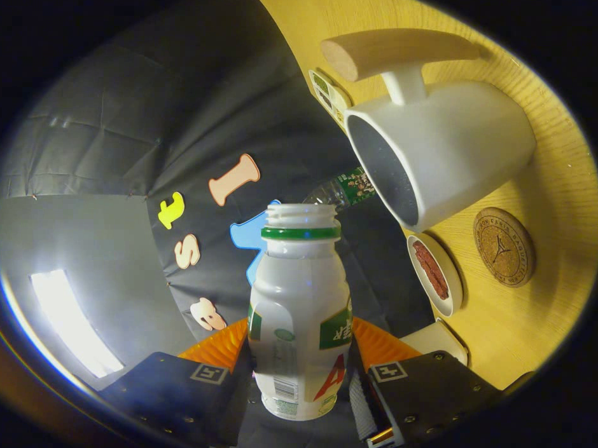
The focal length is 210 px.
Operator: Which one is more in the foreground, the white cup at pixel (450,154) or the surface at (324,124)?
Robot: the white cup at pixel (450,154)
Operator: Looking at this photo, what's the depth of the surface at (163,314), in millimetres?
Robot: 1080 millimetres
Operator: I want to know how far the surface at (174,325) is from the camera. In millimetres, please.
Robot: 1078 millimetres
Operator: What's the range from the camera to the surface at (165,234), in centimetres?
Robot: 113.9 centimetres
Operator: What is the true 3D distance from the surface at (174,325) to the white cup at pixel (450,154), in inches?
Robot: 62.8 inches
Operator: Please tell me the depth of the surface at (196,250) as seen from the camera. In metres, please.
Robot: 1.033 metres
